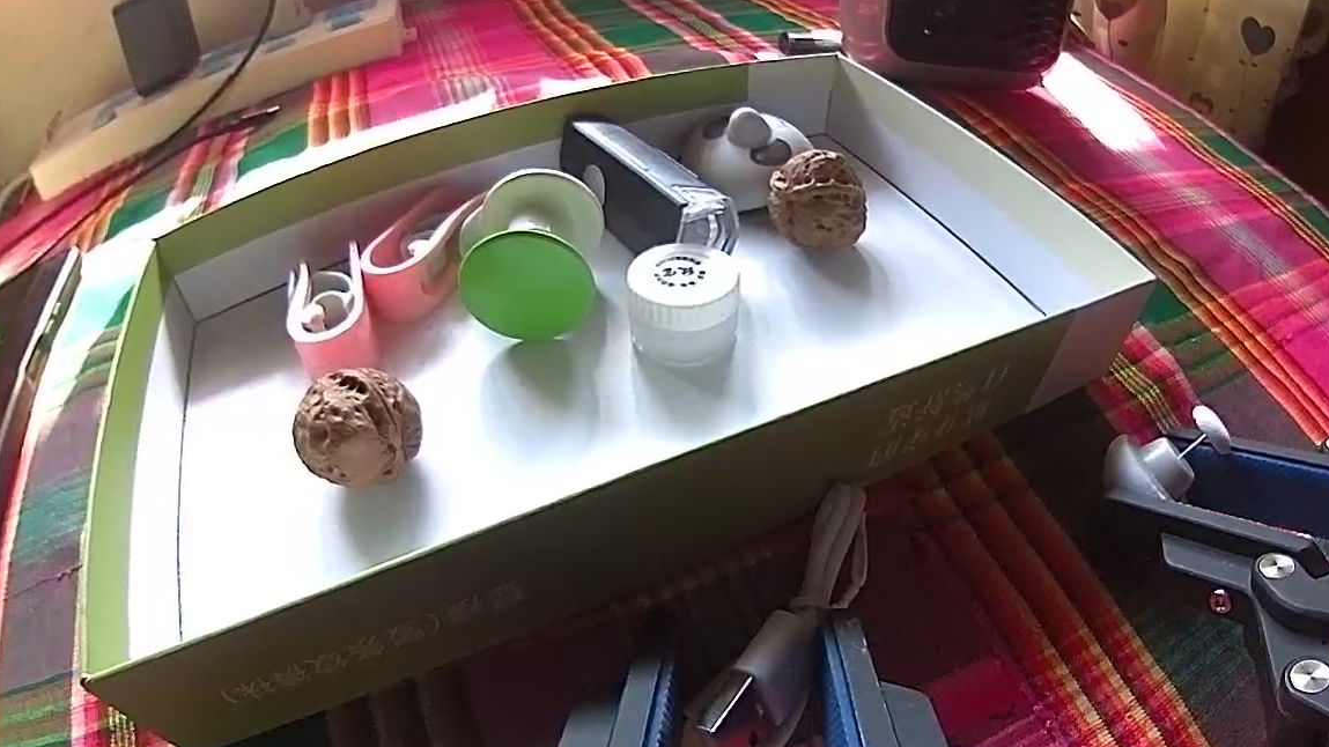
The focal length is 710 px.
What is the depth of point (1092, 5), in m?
0.403
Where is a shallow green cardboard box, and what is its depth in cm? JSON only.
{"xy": [563, 590], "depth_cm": 11.9}
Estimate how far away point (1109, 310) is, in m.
0.150
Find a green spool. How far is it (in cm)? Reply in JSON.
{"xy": [525, 276], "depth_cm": 15.8}
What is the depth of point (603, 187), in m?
0.192
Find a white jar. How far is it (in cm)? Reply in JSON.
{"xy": [685, 304], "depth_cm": 15.8}
